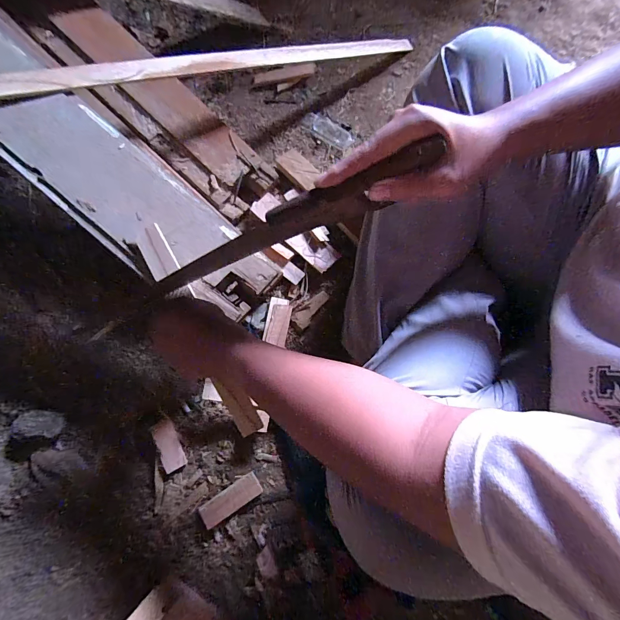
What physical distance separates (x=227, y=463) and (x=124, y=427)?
177 millimetres

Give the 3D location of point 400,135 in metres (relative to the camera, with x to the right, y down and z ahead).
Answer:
(0.079, -0.152, 0.283)

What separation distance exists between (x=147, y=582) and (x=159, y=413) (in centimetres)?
23.3

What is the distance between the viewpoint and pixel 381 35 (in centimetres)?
74.3

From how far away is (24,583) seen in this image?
1.564ft

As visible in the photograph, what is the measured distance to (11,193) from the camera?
47.9cm

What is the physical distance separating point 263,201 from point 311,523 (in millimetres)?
558

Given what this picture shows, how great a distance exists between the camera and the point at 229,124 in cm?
71.3

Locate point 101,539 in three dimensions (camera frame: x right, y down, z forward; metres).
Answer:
(-0.317, 0.349, 0.493)

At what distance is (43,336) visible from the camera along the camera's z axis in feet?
1.874

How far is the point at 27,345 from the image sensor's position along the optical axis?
0.569 m

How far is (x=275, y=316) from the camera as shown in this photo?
565mm

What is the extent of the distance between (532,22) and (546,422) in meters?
1.042

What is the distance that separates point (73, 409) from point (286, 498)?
1.240 ft

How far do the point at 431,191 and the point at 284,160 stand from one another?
44.7cm

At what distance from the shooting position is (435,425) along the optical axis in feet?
0.758

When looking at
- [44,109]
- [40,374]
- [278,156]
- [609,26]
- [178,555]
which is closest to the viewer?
[44,109]

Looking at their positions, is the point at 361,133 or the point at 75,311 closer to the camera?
the point at 75,311

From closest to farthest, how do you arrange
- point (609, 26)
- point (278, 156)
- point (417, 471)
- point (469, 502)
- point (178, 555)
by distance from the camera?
1. point (469, 502)
2. point (417, 471)
3. point (178, 555)
4. point (278, 156)
5. point (609, 26)

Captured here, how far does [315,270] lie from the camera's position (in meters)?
0.592

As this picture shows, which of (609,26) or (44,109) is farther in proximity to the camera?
(609,26)

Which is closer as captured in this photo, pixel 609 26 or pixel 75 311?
pixel 75 311

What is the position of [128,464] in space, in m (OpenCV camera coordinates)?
(-0.288, 0.246, 0.515)
